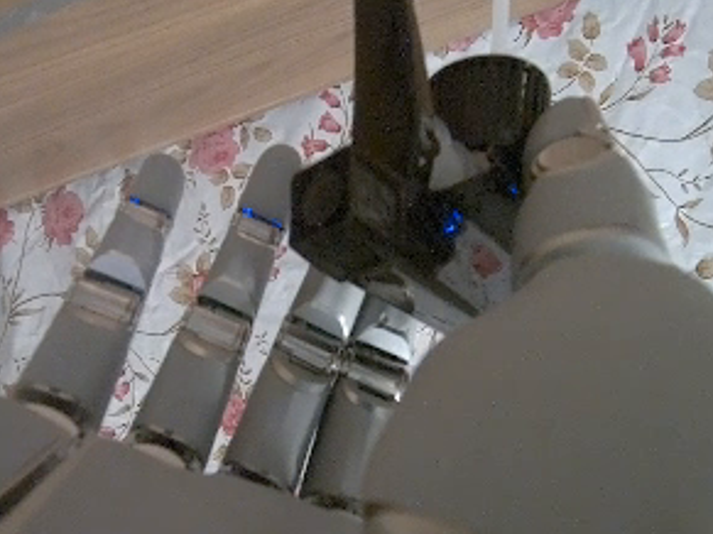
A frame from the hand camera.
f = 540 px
How much more depth does point (64, 206) have than point (425, 126)? Report lengths in inches. Round it. Say it as you would aloud. Twenty-one inches
In this image, is point (540, 18) over 40 inches away from the camera? Nope
Check whether the distance from the camera to point (542, 246) exceeds 7 inches. Nope
What distance is point (579, 20) from the camera at? Report lengths in inches. Round it. Say it as you would aloud. Twenty-four inches
Estimate the camera's range to point (153, 15). Report lengths in inches. Round it. Say it as you would aloud. Sixteen inches
Give me the range from the camera to point (140, 64). Report lengths in inches. Round it. Say it as you would aloud. Eighteen inches
